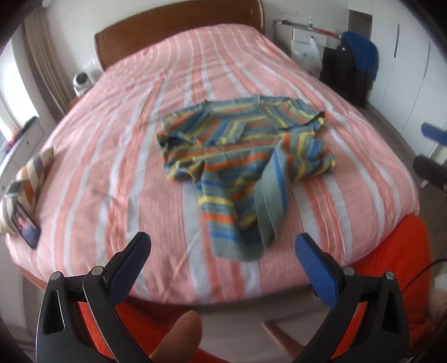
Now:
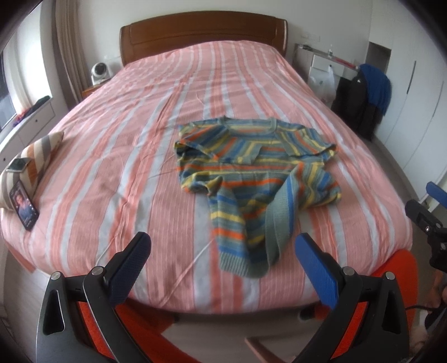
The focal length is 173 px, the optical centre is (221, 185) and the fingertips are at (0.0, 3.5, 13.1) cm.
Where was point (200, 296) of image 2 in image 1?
[200, 287]
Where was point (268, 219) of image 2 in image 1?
[257, 197]
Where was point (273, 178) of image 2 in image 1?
[259, 153]
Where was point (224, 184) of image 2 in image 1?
[207, 167]
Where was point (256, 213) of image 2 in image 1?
[245, 193]
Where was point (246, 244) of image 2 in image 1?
[237, 226]
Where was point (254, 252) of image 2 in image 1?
[248, 233]
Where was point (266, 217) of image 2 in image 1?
[255, 195]
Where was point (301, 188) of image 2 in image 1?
[289, 160]
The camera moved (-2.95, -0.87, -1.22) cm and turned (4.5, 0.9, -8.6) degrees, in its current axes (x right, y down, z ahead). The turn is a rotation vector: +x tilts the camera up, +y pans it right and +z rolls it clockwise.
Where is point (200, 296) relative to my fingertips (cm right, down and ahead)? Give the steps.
Same point in image 1: (200, 287)
Lens distortion: too large to triangulate
Estimated depth ~ 23.8 cm
Right of the camera ~ -3.4 cm
Down from the camera ~ 18.2 cm
From the fingertips = (right, down, depth) - fingertips = (-3.4, 18.2, 23.8) - (0.0, 3.5, 13.1) = (-3.4, 14.7, 10.7) cm
If I closed now, would that point be between the fingertips? no
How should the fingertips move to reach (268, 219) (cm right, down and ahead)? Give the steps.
Same point in image 1: (257, 197)
Lens distortion: small
Without the rotation = (257, 197) rotated by (-4.5, -0.9, 8.6) degrees = (251, 216)
Disparity in x = 251 - 268 = -17 px
Pixels from centre = 251 - 221 = 30 px
Depth = (focal length * move right - pixels from centre * move ahead) / disparity = (173 * (-2.95) - 30 * (-1.22)) / (-17) = (-510.35 - (-36.6)) / (-17) = -473.75 / (-17) = 27.9 cm
Right of the camera ~ 7.8 cm
Down from the camera ~ 5.6 cm
From the fingertips = (right, down, depth) - fingertips = (7.8, 5.6, 27.9) - (0.0, 3.5, 13.1) = (7.8, 2.1, 14.8) cm
If I closed now, would that point be between the fingertips? no
